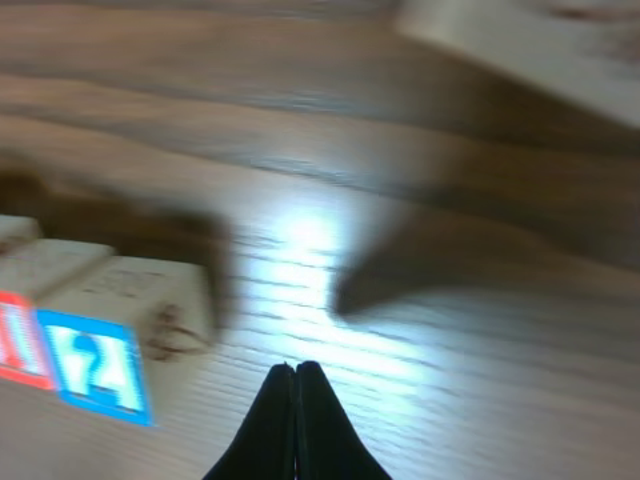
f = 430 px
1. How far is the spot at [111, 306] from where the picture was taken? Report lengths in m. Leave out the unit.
0.096
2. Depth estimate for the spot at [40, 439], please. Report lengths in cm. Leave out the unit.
18.4
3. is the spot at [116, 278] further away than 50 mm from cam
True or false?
true
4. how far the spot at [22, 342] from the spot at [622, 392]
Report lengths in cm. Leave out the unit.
13.7
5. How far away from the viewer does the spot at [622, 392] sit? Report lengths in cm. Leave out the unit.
9.3
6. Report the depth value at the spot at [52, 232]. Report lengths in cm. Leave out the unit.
12.9
